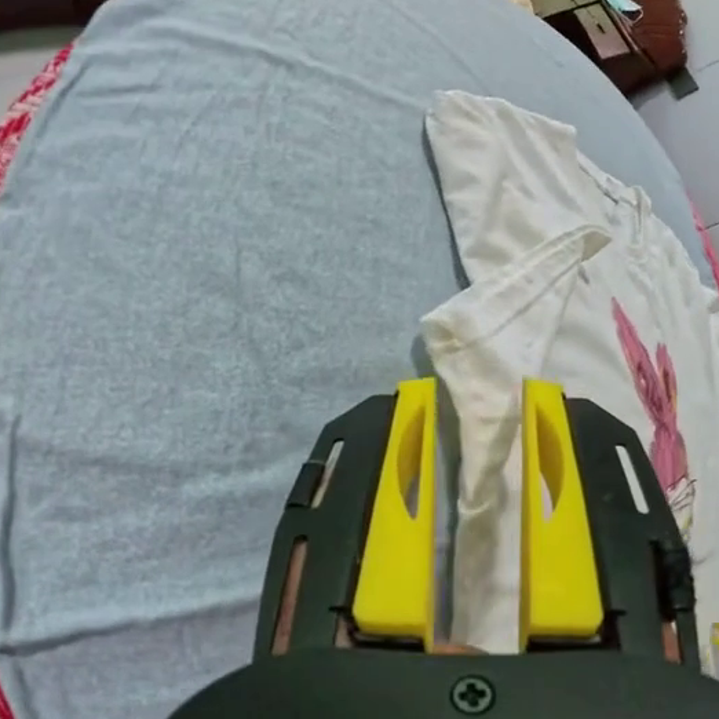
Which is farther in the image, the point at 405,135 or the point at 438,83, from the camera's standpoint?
the point at 438,83

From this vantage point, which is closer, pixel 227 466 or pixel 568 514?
pixel 568 514

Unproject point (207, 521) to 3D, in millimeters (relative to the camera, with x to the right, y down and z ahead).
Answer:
(-57, 55, 129)

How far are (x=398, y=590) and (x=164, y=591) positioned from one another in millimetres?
100

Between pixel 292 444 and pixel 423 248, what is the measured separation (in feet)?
0.408

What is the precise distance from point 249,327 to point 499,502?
14.2 cm

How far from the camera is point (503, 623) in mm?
162

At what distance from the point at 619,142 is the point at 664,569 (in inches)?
25.51

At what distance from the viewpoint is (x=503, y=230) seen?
0.758ft

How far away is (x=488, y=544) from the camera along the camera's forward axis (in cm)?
16.8

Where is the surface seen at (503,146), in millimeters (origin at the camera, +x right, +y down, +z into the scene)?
(102, -170, 265)

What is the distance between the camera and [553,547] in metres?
0.063

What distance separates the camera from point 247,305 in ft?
0.517

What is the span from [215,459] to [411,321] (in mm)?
109

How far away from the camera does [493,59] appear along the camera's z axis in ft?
1.054

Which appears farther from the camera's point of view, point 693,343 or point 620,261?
point 693,343

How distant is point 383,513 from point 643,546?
56 mm

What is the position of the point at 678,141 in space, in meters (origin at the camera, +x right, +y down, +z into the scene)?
(0.937, -0.740, 0.830)

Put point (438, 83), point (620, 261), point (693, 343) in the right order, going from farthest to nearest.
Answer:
point (693, 343) > point (620, 261) > point (438, 83)

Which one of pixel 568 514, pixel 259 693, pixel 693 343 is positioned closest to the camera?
pixel 259 693

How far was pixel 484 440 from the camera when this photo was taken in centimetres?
17.6

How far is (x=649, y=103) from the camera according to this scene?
2.965 feet

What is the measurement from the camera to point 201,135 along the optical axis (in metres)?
0.166
